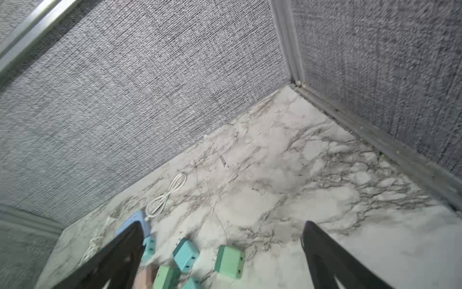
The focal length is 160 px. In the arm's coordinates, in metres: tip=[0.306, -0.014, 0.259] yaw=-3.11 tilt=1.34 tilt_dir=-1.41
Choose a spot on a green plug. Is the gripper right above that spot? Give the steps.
Green plug: at (229, 258)
Going straight down, the gripper lands: below the picture
Error right in the picture ≈ -0.110 m
Error up in the picture ≈ 0.045 m
Picture right, in the arm's axes = (cos(yaw), sin(yaw)) = (cos(-3.11), sin(-3.11)) = (-1.000, -0.032)
Picture up, in the arm's axes = (-sin(yaw), cos(yaw)) = (0.032, -1.000)
Move = error right × picture right + error up × picture up = -0.110 × (-1.000, -0.032) + 0.045 × (0.032, -1.000) = (0.111, -0.041) m
Target = tip + move = (0.306, -0.014) + (0.111, -0.041) = (0.417, -0.055) m
Length of the move = √(0.111² + (-0.041)²) = 0.118 m
Lined up (within 0.02 m)? 0.118 ≥ 0.02, so no
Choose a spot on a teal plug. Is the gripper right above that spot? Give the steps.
Teal plug: at (186, 255)
Going straight down, the gripper lands: below the picture
Error right in the picture ≈ -0.210 m
Error up in the picture ≈ 0.062 m
Picture right, in the arm's axes = (cos(yaw), sin(yaw)) = (cos(-3.11), sin(-3.11)) = (-1.000, -0.032)
Picture up, in the arm's axes = (-sin(yaw), cos(yaw)) = (0.032, -1.000)
Move = error right × picture right + error up × picture up = -0.210 × (-1.000, -0.032) + 0.062 × (0.032, -1.000) = (0.212, -0.055) m
Target = tip + move = (0.306, -0.014) + (0.212, -0.055) = (0.518, -0.069) m
Length of the move = √(0.212² + (-0.055)²) = 0.219 m
Lined up (within 0.02 m)? 0.219 ≥ 0.02, so no
